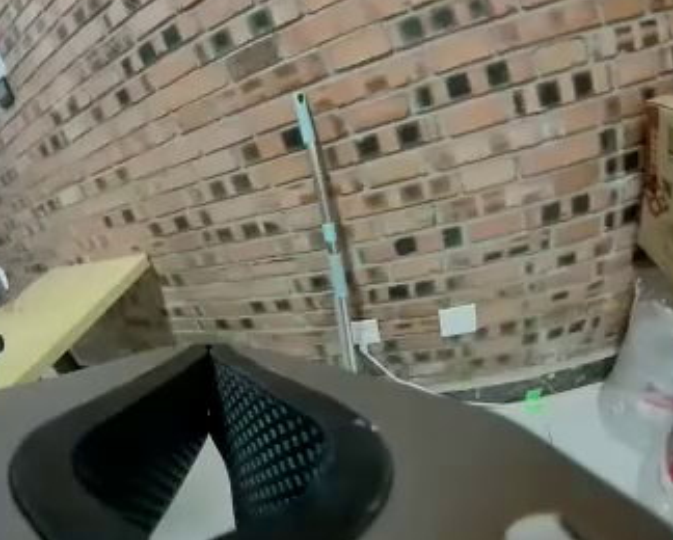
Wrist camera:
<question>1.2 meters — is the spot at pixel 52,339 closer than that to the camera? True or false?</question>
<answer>true</answer>
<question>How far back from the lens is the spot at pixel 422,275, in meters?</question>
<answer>0.782 meters</answer>
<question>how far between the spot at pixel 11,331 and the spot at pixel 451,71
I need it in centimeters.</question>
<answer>123.9 centimeters</answer>
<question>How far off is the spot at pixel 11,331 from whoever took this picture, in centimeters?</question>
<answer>58.1 centimeters</answer>
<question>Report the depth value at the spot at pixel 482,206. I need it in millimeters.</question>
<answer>676 millimeters</answer>
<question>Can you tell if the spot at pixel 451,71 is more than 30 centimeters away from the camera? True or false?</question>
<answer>true</answer>
